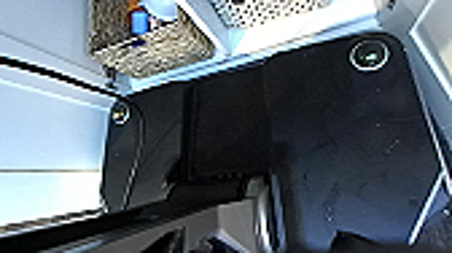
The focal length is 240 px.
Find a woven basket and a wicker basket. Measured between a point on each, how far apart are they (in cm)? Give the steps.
Woven basket: pixel (246, 14), depth ≈ 64.7 cm
Wicker basket: pixel (176, 47), depth ≈ 65.3 cm
Gap across the image ≈ 21.3 cm
Depth gap = 65.3 − 64.7 = 0.6 cm
Total distance = √(gap across the image² + depth gap²) = √(21.3² + 0.6²) = 21.3 cm
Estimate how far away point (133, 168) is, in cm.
54.1
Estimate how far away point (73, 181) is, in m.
0.609
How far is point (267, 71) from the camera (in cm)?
46.9
